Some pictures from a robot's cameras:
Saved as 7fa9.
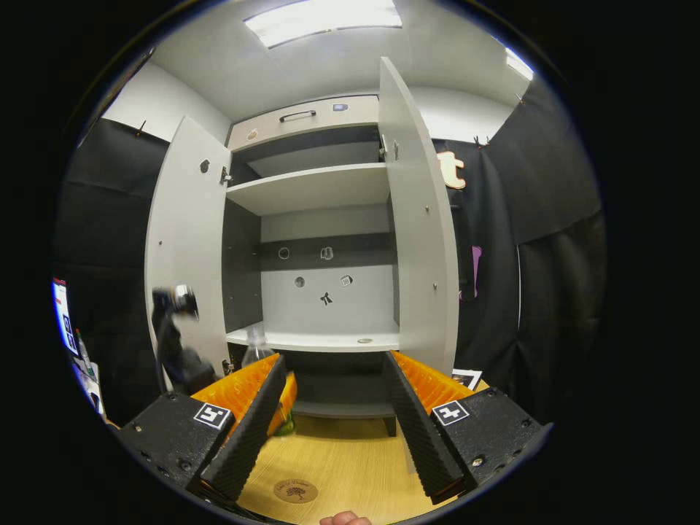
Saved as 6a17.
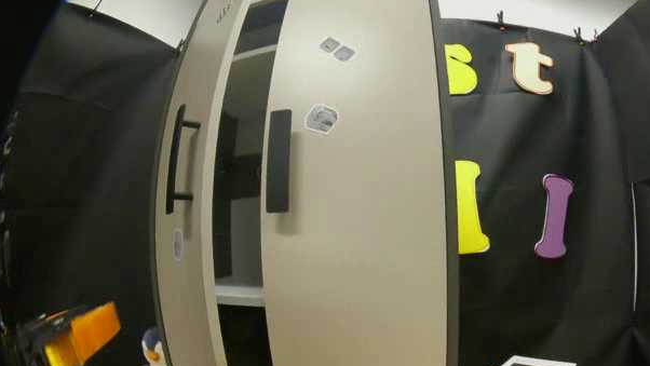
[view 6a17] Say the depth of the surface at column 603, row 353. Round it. 0.59 m
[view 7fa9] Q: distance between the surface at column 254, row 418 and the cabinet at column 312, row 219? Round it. 0.77 m
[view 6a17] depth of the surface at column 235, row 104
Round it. 0.71 m
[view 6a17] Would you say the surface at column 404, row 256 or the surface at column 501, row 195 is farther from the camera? The surface at column 501, row 195
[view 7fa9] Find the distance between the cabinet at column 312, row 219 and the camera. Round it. 0.79 m
